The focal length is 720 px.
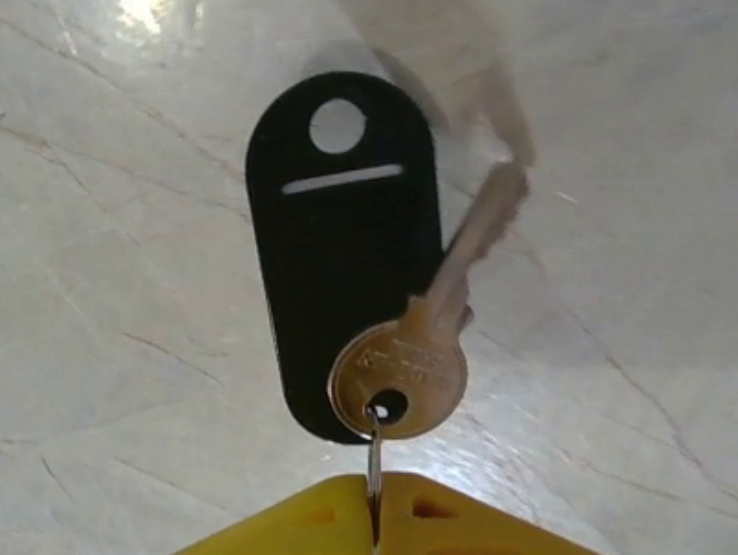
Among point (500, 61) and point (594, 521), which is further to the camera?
point (594, 521)

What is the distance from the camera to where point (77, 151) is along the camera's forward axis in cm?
9.3

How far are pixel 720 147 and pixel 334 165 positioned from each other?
0.143 feet

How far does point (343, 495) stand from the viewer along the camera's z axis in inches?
3.34

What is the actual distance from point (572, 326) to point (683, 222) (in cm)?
2.2

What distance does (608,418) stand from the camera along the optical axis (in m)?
0.11

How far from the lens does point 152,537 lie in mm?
163

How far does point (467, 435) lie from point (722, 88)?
68 millimetres

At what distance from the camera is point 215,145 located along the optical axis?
0.09 m

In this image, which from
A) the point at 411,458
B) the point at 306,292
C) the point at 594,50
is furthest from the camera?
the point at 411,458

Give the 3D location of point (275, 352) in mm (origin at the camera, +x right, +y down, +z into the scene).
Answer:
(-15, 12, 114)

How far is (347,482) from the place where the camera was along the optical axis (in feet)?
0.29

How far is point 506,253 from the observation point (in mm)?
94

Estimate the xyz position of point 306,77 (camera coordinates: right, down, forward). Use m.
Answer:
(-0.007, -0.023, 0.081)

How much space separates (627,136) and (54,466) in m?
0.13

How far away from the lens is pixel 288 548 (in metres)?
0.07

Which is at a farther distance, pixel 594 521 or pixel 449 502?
pixel 594 521

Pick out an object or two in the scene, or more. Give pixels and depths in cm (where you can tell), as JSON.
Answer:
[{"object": "thin wire ring", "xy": [376, 453]}, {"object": "brass key", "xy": [405, 372], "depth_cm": 9.9}]
